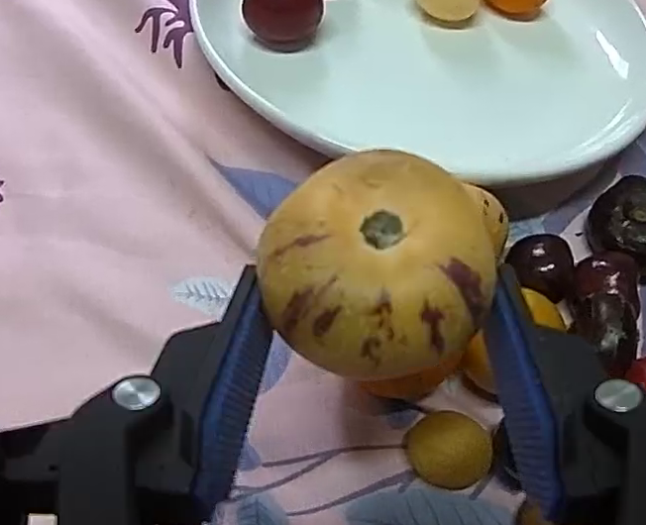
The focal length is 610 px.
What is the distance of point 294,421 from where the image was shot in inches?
8.02

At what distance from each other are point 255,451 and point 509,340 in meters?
0.124

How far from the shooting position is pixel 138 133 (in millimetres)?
264

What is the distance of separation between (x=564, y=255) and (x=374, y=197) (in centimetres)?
14.0

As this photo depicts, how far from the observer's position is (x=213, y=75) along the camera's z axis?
28.2cm

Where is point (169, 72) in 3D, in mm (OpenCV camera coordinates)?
(-78, -92, 287)

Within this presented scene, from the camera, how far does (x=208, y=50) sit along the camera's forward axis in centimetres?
25.2

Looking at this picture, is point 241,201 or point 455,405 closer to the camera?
point 455,405

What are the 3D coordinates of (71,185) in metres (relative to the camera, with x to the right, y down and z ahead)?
(-0.110, -0.029, 0.250)

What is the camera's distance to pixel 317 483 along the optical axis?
193mm

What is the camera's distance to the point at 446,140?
272mm

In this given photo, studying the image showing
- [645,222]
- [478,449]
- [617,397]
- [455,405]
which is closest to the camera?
[617,397]

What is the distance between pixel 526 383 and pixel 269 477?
0.418ft

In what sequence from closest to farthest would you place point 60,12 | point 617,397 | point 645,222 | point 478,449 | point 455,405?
point 617,397, point 478,449, point 455,405, point 645,222, point 60,12

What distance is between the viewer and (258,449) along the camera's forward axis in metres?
0.198

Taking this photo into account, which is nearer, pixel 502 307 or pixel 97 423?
pixel 97 423

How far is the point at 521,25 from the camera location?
32.4 centimetres

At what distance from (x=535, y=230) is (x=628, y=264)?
4.8 cm

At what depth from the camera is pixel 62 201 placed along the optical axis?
0.246m

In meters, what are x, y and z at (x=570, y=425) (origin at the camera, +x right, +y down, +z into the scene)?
(0.032, 0.023, 0.076)

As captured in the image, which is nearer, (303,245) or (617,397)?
(617,397)

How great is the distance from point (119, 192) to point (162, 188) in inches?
0.77

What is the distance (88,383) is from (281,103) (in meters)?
0.150
